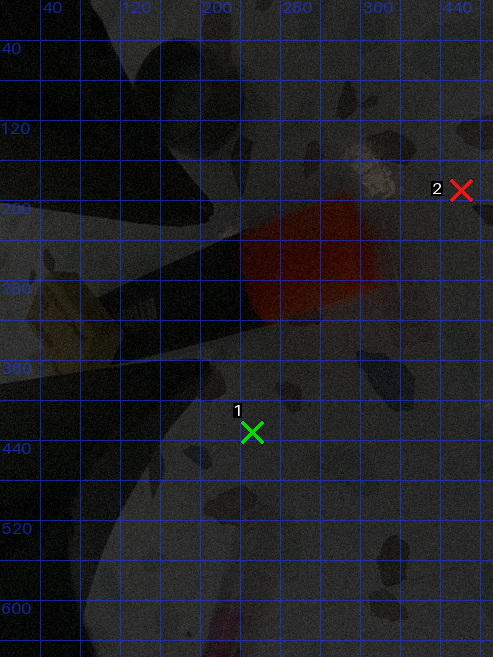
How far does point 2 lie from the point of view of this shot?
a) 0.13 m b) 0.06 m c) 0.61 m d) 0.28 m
a

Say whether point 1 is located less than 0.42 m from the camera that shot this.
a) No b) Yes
b

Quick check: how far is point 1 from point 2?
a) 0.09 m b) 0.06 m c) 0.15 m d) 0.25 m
a

